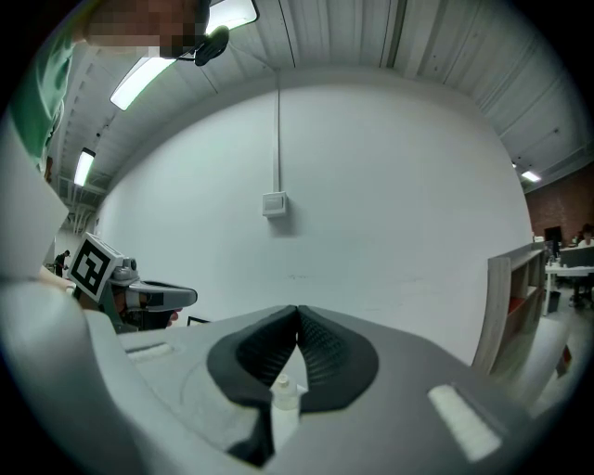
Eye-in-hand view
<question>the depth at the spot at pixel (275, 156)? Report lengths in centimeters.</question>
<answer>57.5 cm</answer>
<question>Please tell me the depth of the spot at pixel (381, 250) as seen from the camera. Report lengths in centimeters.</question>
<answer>45.8 cm</answer>
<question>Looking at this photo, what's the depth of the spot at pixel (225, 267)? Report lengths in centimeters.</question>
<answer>53.9 cm</answer>
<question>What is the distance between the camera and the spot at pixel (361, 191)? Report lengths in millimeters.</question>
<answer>500 mm</answer>
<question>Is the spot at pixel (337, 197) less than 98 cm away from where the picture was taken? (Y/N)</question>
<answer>Y</answer>
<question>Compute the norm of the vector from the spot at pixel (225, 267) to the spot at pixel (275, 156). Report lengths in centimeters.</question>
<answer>53.0 cm</answer>
